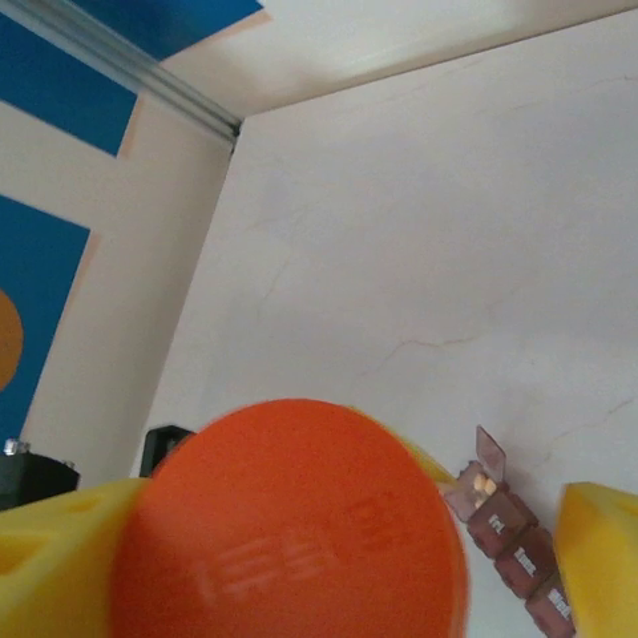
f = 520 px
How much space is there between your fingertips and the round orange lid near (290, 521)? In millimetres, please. 24 mm
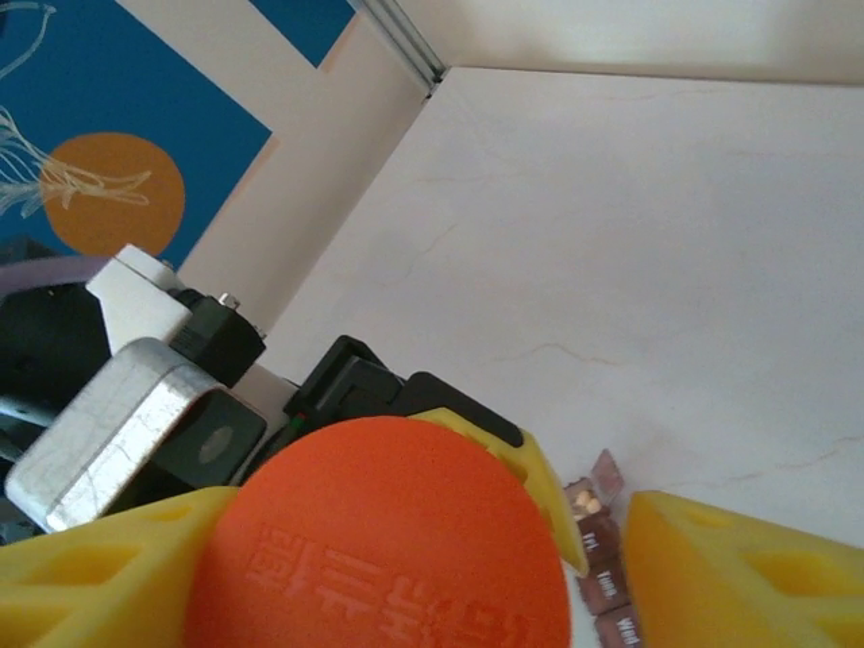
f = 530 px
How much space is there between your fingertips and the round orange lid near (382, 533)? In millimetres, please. 26 mm
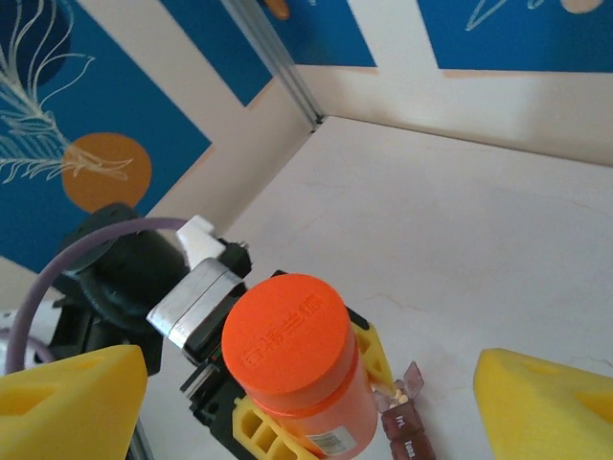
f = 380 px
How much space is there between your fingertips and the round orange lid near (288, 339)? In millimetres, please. 41 mm
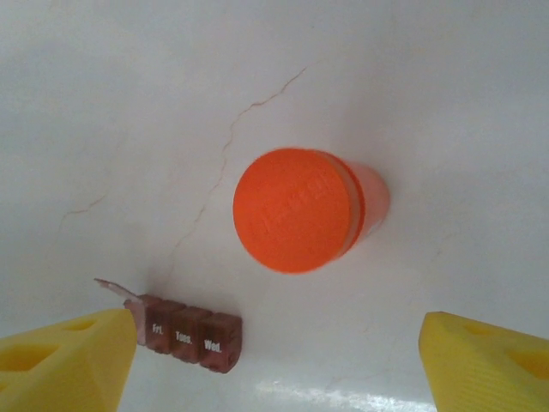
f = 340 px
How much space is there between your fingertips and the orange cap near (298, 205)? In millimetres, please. 50 mm
